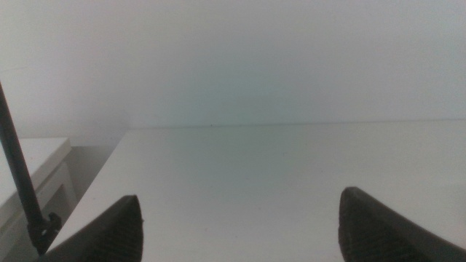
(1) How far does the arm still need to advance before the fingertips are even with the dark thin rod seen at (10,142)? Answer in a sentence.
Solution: The axial distance from the jaws to the dark thin rod seen at (10,142) is 29.0 cm.
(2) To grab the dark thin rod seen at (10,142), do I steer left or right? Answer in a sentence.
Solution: Relative to the end effector, the dark thin rod seen at (10,142) falls on the left.
